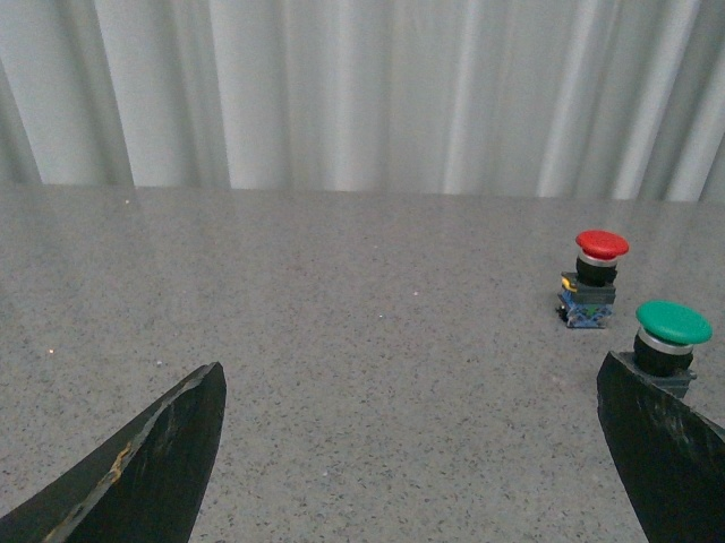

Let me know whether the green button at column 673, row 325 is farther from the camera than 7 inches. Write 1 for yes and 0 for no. 1
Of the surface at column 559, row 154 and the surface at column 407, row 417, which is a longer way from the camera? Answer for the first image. The surface at column 559, row 154.
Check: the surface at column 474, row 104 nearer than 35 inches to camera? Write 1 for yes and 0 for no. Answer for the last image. 1
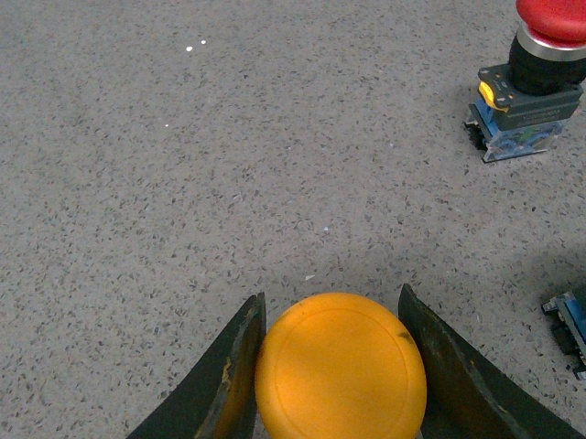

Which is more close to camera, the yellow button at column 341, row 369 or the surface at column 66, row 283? The yellow button at column 341, row 369.
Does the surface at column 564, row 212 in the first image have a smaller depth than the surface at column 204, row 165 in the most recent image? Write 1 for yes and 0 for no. 0
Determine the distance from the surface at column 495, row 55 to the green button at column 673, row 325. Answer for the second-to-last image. 18 inches.
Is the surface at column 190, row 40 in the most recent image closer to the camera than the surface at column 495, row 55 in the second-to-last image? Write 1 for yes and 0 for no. 1
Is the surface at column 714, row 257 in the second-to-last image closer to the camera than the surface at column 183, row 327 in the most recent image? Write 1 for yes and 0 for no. 0
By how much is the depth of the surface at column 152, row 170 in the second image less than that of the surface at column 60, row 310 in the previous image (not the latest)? 7 inches.
